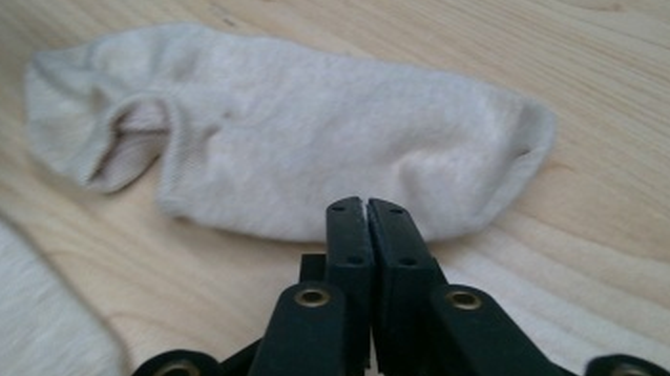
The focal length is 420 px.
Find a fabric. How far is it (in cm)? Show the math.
Position in the image: (287, 128)
Edge pixels: (27, 91), (522, 186)
Size in pixels = √((522 - 27)² + (186 - 91)²) = 504 px
Actual size ≈ 16.9 cm
Depth = focal length × actual size / size in pixels = 420 × 16.9 / 504 = 14.1 cm
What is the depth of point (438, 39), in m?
0.165
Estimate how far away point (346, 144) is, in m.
0.123
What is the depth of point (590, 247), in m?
0.124
